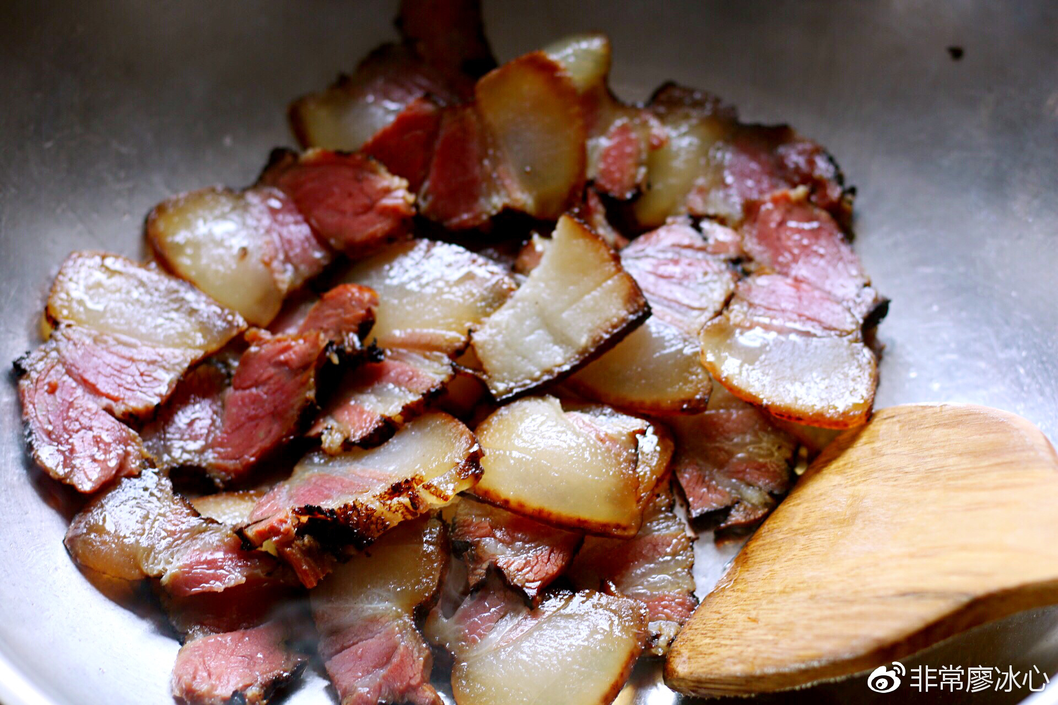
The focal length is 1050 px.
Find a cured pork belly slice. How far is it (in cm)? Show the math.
Pixel: (111, 363)
Edges: (48, 472), (162, 274)
Size in the image = sqrt((162 - 48)^2 + (472 - 274)^2) = 228 px
Actual size: about 4.8 cm
Depth = focal length * actual size / size in the image = 1050 * 4.8 / 228 = 22.1 cm
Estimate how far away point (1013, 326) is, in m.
0.245
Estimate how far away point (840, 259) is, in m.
0.247
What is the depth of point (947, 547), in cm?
17.7
